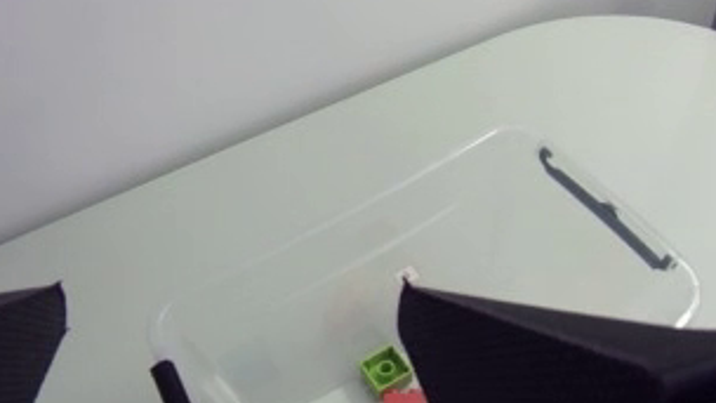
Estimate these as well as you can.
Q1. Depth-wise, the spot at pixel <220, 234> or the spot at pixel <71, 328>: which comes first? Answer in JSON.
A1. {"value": "spot at pixel <71, 328>"}

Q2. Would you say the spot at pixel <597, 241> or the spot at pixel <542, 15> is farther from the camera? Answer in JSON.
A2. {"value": "spot at pixel <542, 15>"}

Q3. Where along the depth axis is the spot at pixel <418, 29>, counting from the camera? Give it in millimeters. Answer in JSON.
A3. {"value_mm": 690}

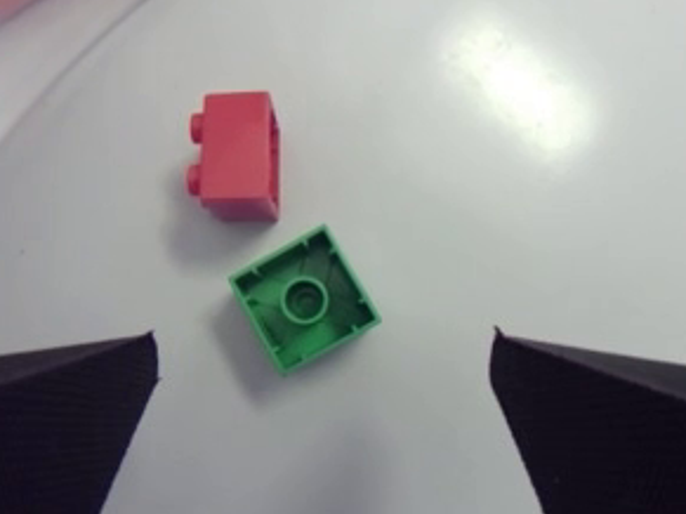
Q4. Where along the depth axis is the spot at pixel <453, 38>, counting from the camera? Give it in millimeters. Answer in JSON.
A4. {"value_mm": 181}

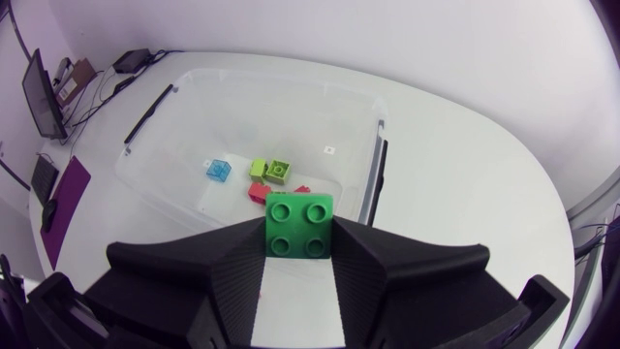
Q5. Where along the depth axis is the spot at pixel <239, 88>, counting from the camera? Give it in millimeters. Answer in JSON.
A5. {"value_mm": 272}

